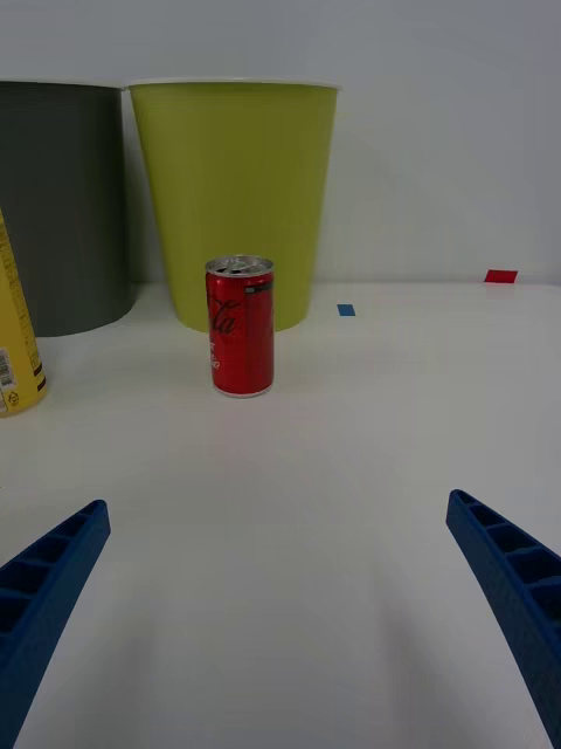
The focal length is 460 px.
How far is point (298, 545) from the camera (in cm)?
24.8
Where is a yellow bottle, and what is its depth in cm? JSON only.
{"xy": [22, 378], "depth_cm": 34.3}
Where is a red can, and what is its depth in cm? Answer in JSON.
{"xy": [240, 297], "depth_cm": 33.2}
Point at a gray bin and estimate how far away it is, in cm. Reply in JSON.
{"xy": [61, 165], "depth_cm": 40.2}
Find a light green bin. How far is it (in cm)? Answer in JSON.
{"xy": [213, 167], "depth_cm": 38.9}
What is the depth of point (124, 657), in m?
0.195
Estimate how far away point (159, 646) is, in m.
0.199
